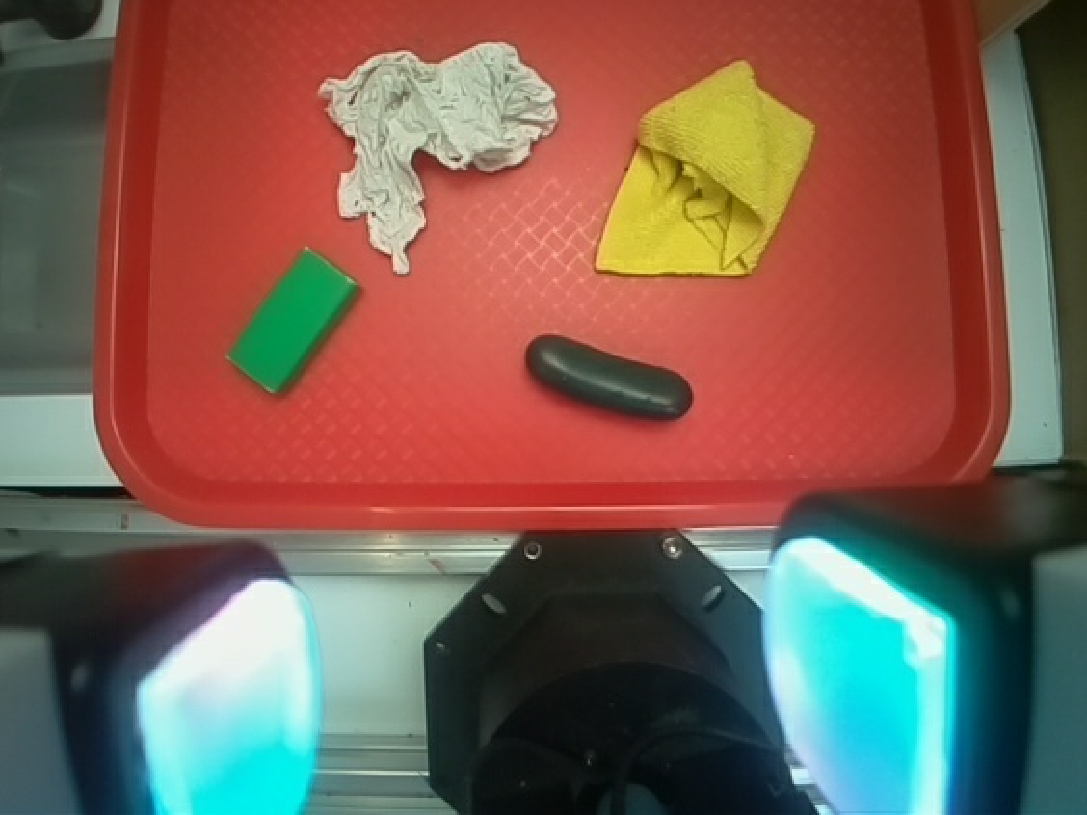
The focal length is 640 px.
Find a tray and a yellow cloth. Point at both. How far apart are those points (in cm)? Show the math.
Tray: at (845, 367), depth ≈ 29.2 cm
Yellow cloth: at (721, 155), depth ≈ 25.7 cm
Gap in the image plane ≈ 11.0 cm
Depth gap = 29.2 - 25.7 = 3.5 cm
Straight-line distance = √(gap in the image plane² + depth gap²) = √(11.0² + 3.5²) = 11.5 cm
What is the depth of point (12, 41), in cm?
30.1
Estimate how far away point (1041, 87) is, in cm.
30.2
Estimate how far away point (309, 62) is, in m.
0.294
